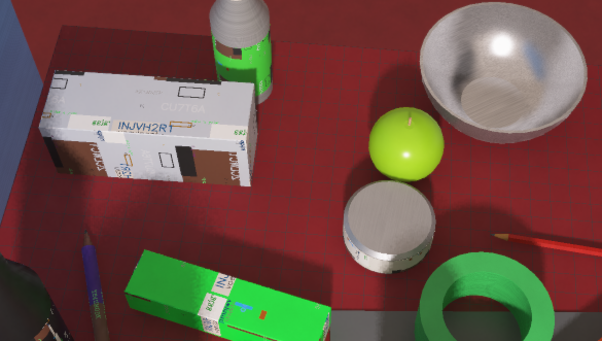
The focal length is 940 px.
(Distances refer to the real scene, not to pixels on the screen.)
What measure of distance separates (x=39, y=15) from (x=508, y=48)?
1.417m

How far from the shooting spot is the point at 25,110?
1093 mm

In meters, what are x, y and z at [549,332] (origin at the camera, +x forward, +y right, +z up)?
(0.779, 0.208, -0.135)

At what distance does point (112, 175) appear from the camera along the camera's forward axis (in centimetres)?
92.1

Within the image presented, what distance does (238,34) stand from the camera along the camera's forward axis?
0.875 metres

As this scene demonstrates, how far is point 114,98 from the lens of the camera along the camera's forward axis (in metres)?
0.877

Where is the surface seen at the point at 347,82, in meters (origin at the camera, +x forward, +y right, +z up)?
(0.985, 0.049, 0.092)

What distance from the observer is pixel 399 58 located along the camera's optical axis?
3.289 ft

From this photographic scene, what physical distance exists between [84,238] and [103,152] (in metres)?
0.082

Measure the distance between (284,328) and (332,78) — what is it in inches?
11.95

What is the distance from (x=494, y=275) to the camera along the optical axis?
81.3 cm

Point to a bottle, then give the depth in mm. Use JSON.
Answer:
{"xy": [12, 313], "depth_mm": 680}

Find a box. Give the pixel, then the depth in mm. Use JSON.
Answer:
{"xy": [228, 307], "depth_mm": 807}

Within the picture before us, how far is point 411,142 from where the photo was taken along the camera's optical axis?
2.845ft

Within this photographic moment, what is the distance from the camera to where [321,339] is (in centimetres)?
80.2

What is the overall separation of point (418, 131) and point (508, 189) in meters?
0.117
